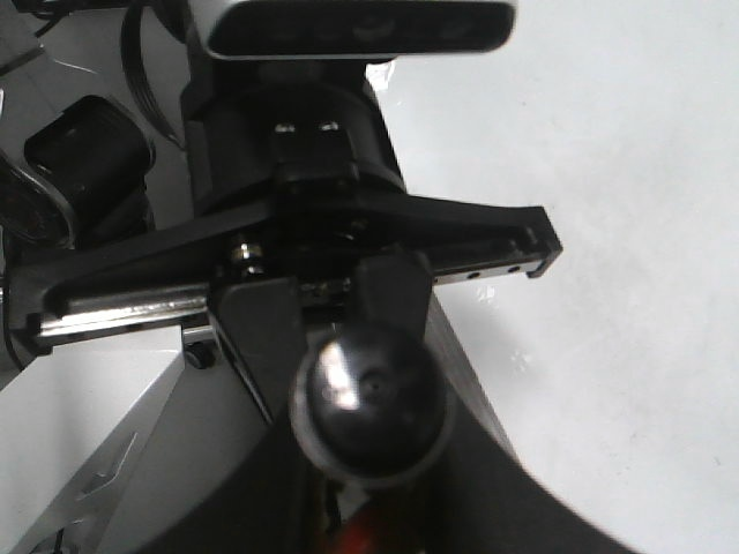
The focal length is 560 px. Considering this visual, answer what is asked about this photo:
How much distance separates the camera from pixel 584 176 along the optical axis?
0.311m

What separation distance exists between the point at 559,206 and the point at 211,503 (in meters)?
0.277

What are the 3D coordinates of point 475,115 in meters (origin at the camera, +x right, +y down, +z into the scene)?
(0.069, -0.101, 0.385)

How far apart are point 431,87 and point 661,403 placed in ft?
0.919

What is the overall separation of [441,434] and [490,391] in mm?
212

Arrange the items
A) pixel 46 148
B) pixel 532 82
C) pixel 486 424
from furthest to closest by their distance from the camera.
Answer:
pixel 532 82, pixel 46 148, pixel 486 424

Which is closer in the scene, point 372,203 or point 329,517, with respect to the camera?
point 329,517

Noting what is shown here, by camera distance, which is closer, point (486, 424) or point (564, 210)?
point (486, 424)

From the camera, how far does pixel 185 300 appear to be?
158 mm

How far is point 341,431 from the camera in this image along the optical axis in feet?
0.255

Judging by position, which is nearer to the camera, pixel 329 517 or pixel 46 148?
pixel 329 517

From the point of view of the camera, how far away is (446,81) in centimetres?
42.1

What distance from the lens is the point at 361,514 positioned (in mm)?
91

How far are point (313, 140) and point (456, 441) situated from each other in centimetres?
9.5

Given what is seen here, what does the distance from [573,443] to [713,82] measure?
194mm

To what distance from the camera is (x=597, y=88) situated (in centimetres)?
33.2

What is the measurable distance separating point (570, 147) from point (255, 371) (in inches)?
9.96

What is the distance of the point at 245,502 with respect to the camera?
2.82 inches

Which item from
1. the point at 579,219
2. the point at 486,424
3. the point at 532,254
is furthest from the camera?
the point at 579,219

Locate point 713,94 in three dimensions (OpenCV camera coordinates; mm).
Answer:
(170, -86, 285)

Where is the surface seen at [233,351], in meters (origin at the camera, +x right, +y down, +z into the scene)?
(-0.034, 0.021, 0.138)

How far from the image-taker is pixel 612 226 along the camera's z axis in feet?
0.945

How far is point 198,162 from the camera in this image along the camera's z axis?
0.543 ft
